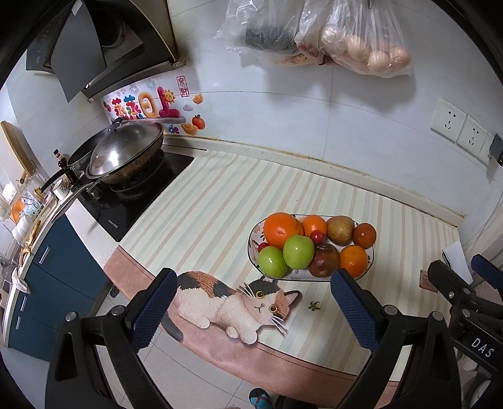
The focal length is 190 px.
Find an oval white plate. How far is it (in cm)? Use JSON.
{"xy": [252, 249], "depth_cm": 40.0}
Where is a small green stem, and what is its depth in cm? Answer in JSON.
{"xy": [314, 306], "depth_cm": 32.8}
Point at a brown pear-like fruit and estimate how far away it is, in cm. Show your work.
Pixel: (340, 230)
Opposite edges: (340, 215), (340, 245)
Span in pixels = 245 - 215 = 30 px
Real span ~ 6.1 cm
Depth = focal length * real span / span in pixels = 190 * 6.1 / 30 = 38.6 cm
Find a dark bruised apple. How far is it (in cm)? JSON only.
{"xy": [324, 260], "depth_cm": 32.1}
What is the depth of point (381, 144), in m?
0.39
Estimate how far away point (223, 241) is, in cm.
44.5
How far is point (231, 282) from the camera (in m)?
0.38
